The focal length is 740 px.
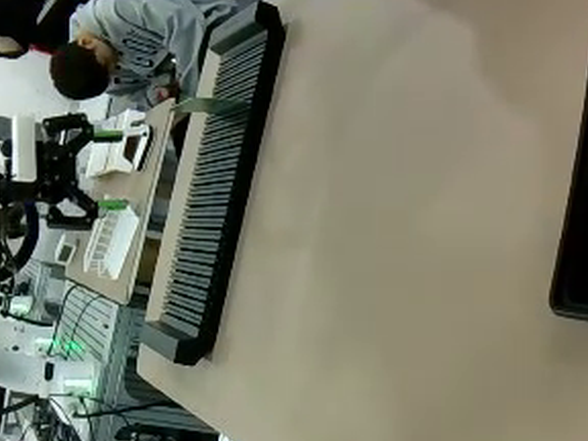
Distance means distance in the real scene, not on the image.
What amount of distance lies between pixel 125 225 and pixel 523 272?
70.47 inches

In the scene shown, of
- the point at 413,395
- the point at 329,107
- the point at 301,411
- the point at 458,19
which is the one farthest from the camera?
the point at 329,107

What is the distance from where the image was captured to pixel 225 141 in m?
0.984

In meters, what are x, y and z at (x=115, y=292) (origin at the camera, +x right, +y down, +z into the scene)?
(-0.522, 0.208, 2.094)

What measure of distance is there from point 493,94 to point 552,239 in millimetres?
140

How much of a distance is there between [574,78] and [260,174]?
1.652 feet

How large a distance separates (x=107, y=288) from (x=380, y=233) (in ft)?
5.472

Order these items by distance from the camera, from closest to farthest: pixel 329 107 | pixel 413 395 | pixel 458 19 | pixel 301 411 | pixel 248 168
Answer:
1. pixel 413 395
2. pixel 458 19
3. pixel 301 411
4. pixel 329 107
5. pixel 248 168

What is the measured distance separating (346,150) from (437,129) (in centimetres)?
15.1

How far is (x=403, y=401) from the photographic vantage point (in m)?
0.546

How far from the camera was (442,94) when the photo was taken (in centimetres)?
60.1

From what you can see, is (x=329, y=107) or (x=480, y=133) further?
(x=329, y=107)

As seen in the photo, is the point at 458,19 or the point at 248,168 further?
the point at 248,168

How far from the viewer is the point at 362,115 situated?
71.4 cm

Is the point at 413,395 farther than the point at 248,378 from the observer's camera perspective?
No

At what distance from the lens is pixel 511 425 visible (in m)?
0.439

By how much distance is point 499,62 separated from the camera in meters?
0.544

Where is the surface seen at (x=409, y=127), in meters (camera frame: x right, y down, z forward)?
(0.101, -0.082, 0.636)

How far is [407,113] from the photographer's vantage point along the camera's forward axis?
25.28 inches

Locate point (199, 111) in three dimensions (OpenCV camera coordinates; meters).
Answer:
(-0.150, -0.175, 1.155)

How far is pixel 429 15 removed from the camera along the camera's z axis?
25.48 inches

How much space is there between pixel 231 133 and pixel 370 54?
29.3 centimetres

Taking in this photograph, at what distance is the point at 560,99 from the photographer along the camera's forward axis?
0.474 metres
